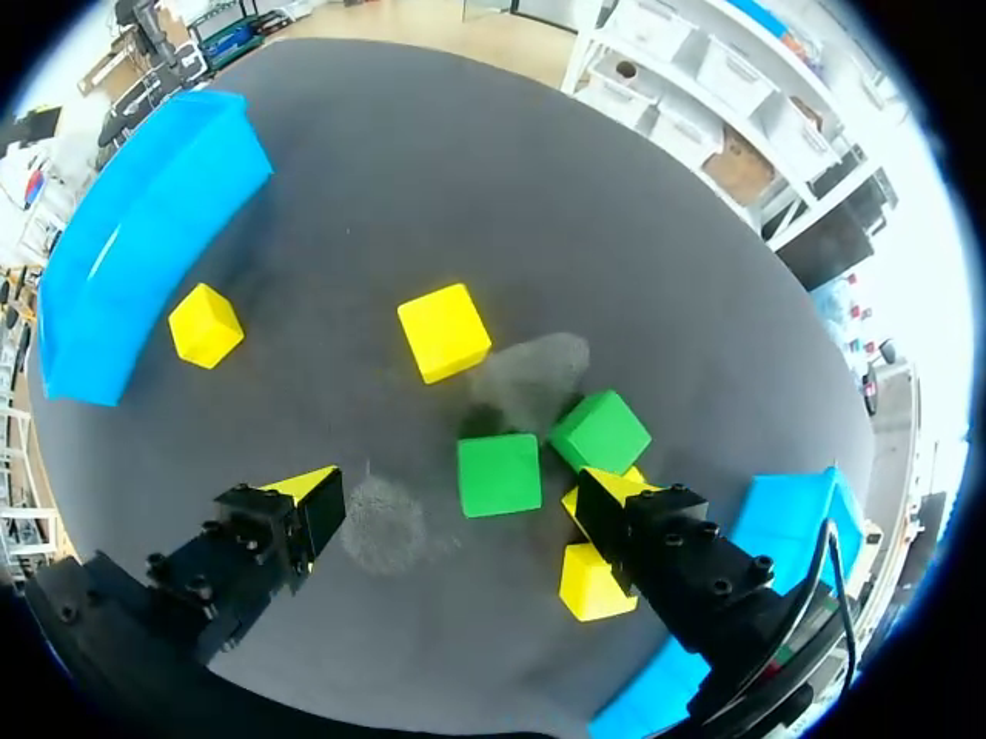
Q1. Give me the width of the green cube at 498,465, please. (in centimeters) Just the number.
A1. 2.8

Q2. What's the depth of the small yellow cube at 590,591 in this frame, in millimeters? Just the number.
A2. 100

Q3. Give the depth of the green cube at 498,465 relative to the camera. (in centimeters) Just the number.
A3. 11.2

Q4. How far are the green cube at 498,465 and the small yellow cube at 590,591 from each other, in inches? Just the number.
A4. 2.7

